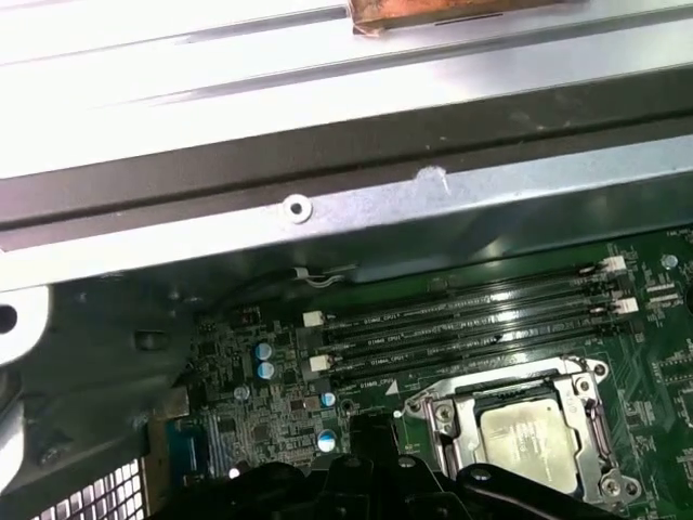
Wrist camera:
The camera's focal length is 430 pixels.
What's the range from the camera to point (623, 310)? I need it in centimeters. 20.3 cm, roughly.
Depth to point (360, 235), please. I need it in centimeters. Maybe 7.5 cm.
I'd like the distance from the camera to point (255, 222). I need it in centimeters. It's 7.1 cm away.
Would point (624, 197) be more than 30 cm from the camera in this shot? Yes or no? no
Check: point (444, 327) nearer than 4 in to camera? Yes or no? no
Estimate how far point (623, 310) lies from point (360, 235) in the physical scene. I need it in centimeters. I get 18.4 cm.
